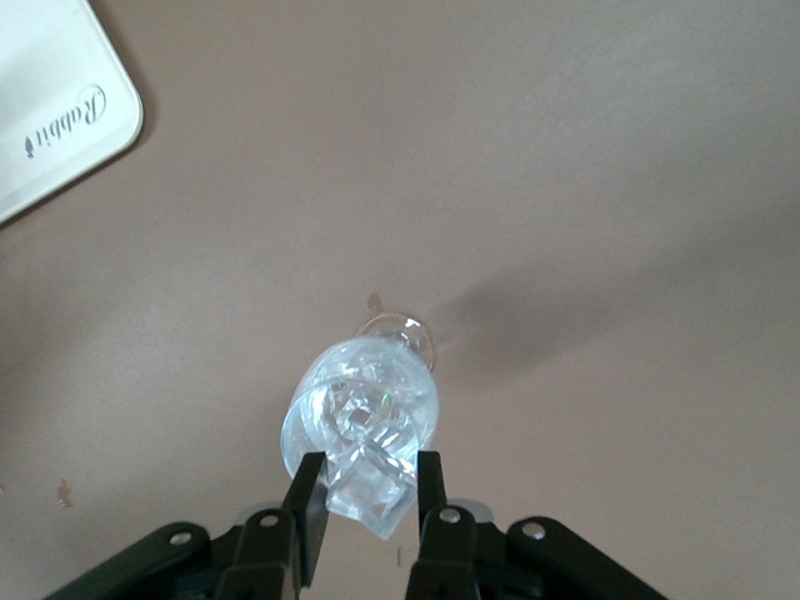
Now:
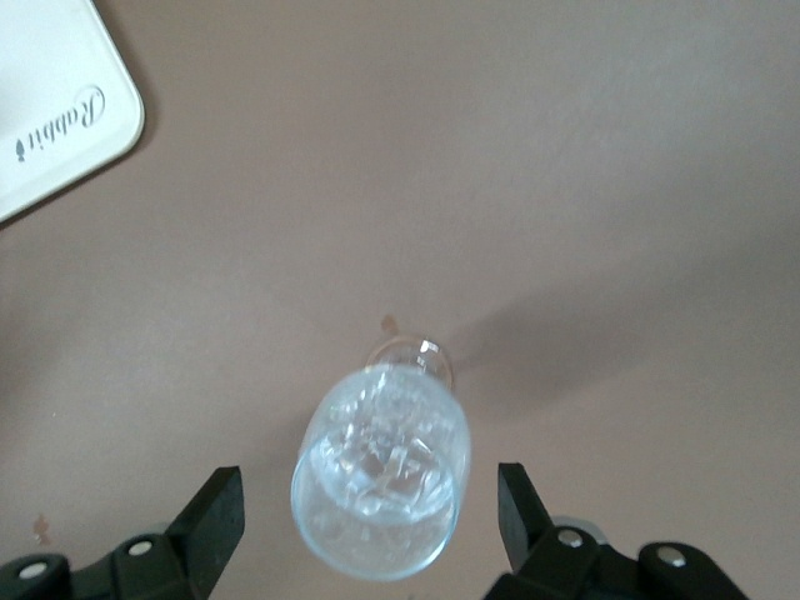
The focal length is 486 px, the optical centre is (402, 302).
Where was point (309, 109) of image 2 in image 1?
[296, 103]
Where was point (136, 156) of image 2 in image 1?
[137, 151]
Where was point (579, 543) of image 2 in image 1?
on the gripper
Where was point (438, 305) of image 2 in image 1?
[419, 284]
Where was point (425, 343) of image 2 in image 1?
[409, 319]
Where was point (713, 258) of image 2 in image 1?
[670, 236]
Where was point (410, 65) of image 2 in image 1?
[389, 60]
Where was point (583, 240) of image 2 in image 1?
[551, 221]
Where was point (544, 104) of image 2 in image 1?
[513, 95]
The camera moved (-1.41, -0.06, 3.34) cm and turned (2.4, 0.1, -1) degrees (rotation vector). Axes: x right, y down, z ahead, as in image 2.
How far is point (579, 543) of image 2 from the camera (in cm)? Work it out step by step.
Same point in image 1: it moves with the camera, so can't triangulate
Depth by eye ≈ 10.4 cm
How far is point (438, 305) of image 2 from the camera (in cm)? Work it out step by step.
Same point in image 1: (419, 284)
Lens distortion: small
Corrected for the turn = (419, 284) rotated by (-2.4, -0.1, 1) degrees = (418, 305)
Shift in x = 418 - 438 = -20 px
Pixels from centre = 418 - 402 = 16 px
Depth = (focal length × move right - pixels from centre × move ahead) / shift = (486 × (-1.41) - 16 × 3.34) / (-20) = (-685.26 - 53.44) / (-20) = -738.7 / (-20) = 36.9 cm
